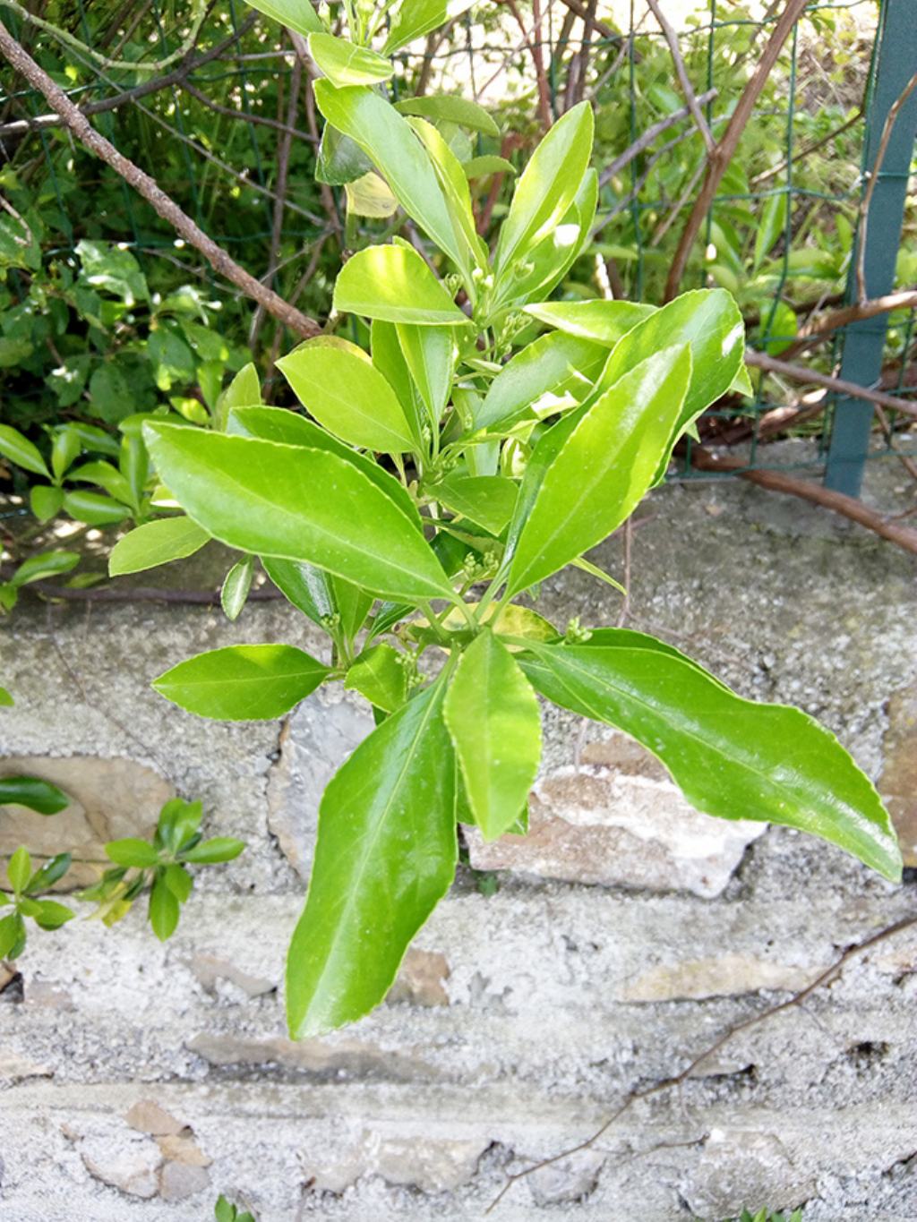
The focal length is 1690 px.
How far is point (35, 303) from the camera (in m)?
0.753
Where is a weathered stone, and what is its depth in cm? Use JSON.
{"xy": [618, 827], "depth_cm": 82.0}
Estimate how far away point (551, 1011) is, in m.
0.873
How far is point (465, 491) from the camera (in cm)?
49.2
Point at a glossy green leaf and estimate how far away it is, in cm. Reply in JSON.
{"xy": [724, 743], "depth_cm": 42.5}
